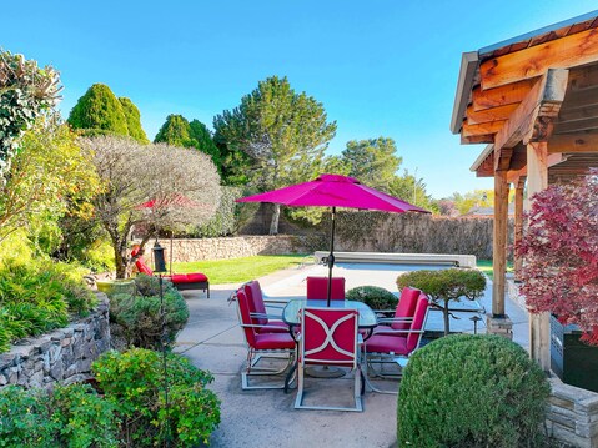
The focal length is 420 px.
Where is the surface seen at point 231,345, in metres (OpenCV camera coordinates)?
(-0.91, 1.63, 5.70)

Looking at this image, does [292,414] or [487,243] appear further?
[487,243]

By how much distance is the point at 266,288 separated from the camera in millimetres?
10313

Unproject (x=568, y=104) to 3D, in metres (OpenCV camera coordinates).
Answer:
(2.60, -1.16, 4.16)

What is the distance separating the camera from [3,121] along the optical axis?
3879mm

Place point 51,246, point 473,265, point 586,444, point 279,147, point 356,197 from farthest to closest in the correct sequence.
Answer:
point 279,147, point 473,265, point 51,246, point 356,197, point 586,444

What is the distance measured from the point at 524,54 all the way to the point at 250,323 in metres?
3.33

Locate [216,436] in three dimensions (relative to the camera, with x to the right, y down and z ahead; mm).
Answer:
(-624, 1605, 3196)

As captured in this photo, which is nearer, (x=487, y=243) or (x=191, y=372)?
(x=191, y=372)

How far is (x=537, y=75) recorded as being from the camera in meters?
3.15

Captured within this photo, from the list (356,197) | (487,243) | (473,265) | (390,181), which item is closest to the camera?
(356,197)

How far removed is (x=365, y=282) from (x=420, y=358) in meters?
9.22

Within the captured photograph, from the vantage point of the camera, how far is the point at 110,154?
10.2 metres

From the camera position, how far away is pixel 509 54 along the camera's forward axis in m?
3.32

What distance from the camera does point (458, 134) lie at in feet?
17.5

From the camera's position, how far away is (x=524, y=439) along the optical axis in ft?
8.80

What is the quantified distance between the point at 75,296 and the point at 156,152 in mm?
7870

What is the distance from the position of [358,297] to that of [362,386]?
2224mm

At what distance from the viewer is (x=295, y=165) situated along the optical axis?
24157 millimetres

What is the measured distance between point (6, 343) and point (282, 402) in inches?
89.5

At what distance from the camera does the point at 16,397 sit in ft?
7.19

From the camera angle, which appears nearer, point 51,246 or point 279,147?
point 51,246

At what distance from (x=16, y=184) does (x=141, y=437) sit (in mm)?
3402
